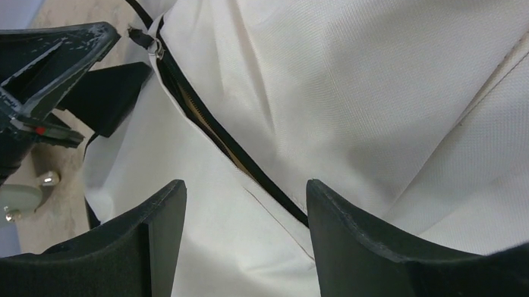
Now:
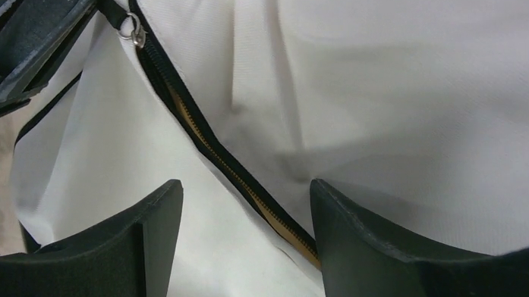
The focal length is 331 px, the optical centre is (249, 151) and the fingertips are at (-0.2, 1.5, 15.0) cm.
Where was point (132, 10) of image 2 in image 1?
[157, 38]
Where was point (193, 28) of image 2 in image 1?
[192, 44]
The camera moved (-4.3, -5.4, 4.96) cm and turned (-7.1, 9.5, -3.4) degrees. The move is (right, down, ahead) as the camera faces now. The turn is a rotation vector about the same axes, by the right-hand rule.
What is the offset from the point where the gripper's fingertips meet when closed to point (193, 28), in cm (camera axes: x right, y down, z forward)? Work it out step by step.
In image 1: (192, 44)
Lens distortion: small
Without the rotation = (192, 44) rotated by (7.1, -9.5, 3.4) degrees = (137, -15)
Disparity in x = 137 - 193 = -56 px
Pixels from centre = 137 - 249 = -112 px
Depth = (focal length * move right - pixels from centre * move ahead) / disparity = (331 * (-4.3) - (-112) * 4.96) / (-56) = (-1423.3 - (-555.52)) / (-56) = -867.78 / (-56) = 15.5 cm
Right of the camera = (x - centre x) * depth / focal length = (193 - 249) * 15.5 / 331 = -2.6 cm
Down from the camera = (y - centre y) * depth / focal length = (28 - 151) * 15.5 / 331 = -5.8 cm
From the fingertips = (right, down, depth) - fingertips = (-2.6, -5.8, 15.5) - (-0.2, 1.5, 15.0) = (-2.4, -7.3, 0.5) cm
Would the fingertips close on that exact spot? no
